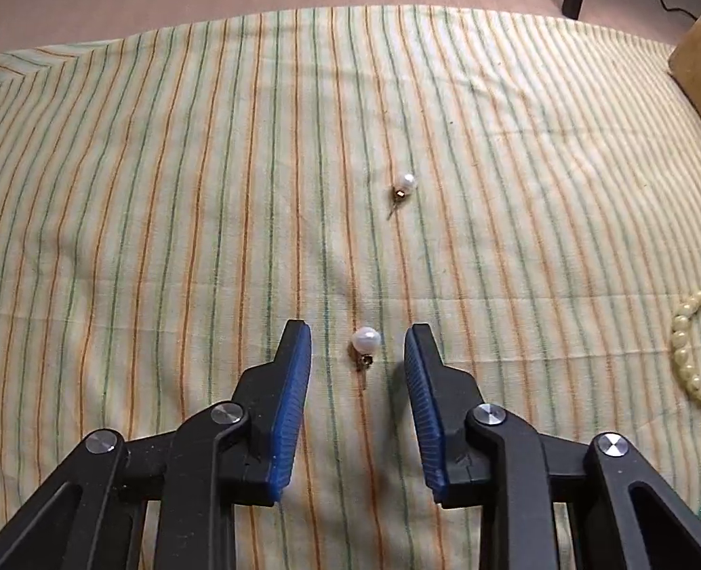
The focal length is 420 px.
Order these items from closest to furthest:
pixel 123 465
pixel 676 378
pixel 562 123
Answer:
pixel 123 465
pixel 676 378
pixel 562 123

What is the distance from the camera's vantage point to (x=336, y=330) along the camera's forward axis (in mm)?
128

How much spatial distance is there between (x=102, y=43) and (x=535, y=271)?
0.757 ft

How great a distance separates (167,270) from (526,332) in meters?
0.121

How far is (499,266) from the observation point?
0.141m

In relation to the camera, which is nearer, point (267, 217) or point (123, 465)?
point (123, 465)

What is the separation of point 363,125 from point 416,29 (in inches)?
3.17

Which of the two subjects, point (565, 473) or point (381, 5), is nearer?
point (565, 473)

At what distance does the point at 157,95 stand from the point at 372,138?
95 mm

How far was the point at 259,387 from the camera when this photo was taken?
91 millimetres

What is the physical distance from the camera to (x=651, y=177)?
16.8 centimetres

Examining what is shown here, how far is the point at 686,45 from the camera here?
18.4cm

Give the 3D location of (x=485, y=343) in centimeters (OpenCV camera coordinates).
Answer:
(4.3, 1.9, 13.0)

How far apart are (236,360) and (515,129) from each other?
0.486ft

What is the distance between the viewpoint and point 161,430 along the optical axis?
4.32 inches

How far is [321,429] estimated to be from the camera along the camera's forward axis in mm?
116

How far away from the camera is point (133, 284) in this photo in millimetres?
124

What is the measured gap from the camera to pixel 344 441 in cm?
11.6

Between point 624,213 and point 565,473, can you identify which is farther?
point 624,213

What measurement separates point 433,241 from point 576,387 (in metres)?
0.073

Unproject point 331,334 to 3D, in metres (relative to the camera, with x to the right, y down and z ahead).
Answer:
(-0.006, 0.015, 0.127)

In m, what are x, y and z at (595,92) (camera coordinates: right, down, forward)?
(0.138, -0.103, 0.186)

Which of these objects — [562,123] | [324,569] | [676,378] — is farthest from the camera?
[562,123]
